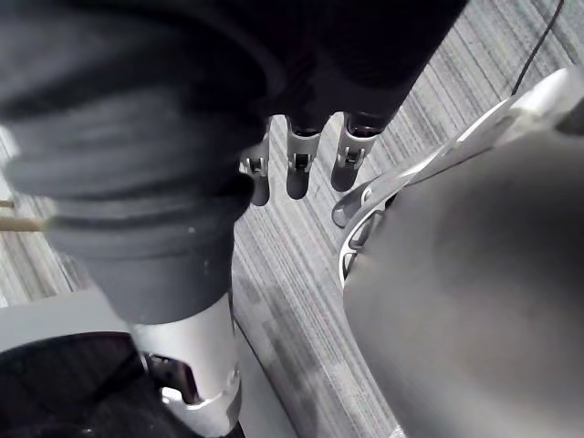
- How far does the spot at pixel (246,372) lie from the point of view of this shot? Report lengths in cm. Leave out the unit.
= 58
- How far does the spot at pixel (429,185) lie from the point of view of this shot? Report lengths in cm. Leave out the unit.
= 16
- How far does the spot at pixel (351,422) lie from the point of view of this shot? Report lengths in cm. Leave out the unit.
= 59
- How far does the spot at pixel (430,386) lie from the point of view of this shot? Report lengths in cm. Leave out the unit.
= 11
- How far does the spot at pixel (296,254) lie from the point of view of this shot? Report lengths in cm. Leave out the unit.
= 61
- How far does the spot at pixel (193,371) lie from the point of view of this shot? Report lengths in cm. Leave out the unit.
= 7
